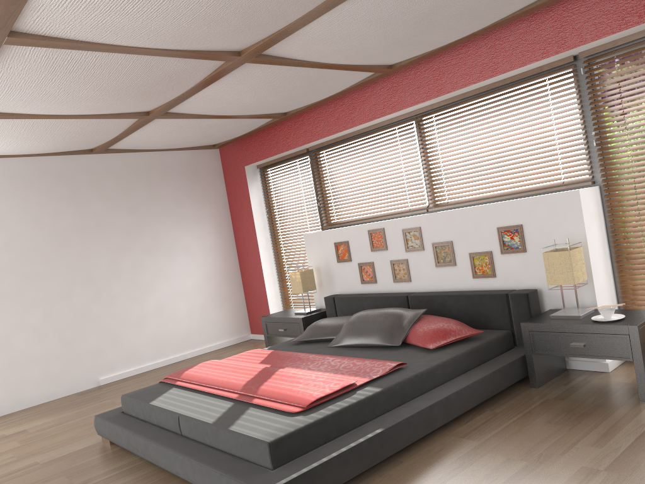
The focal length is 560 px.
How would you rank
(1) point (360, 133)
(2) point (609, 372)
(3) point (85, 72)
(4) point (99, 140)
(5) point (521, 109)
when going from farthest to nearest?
(1) point (360, 133) → (4) point (99, 140) → (5) point (521, 109) → (2) point (609, 372) → (3) point (85, 72)

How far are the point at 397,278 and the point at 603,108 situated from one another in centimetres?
209

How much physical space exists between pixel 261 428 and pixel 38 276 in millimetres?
3794

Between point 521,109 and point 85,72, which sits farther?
point 521,109

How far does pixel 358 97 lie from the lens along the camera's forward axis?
5.08 metres

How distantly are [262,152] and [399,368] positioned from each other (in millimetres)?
3589

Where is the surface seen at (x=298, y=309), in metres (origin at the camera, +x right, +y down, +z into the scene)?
(-0.25, 0.71, 5.93)

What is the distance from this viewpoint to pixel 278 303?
6754 mm

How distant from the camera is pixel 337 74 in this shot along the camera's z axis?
424 centimetres

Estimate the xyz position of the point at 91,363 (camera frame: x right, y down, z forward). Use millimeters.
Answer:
(-2392, 1256, 5787)

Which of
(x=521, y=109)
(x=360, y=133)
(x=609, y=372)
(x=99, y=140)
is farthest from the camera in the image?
(x=360, y=133)

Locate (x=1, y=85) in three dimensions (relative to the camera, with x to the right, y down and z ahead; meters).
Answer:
(-1.85, -0.90, 3.23)

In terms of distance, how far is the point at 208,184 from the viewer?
6.85 meters

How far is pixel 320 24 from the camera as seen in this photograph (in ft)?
10.3

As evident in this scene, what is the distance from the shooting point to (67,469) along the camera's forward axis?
353 centimetres

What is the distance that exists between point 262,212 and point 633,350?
450 centimetres

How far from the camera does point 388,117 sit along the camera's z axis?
4969mm

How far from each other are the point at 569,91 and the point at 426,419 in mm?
2488

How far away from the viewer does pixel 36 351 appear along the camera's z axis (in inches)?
215

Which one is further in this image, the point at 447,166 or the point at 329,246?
the point at 329,246

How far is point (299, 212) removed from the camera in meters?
6.28

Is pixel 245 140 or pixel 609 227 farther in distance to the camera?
pixel 245 140

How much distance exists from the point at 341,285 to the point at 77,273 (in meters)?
2.73
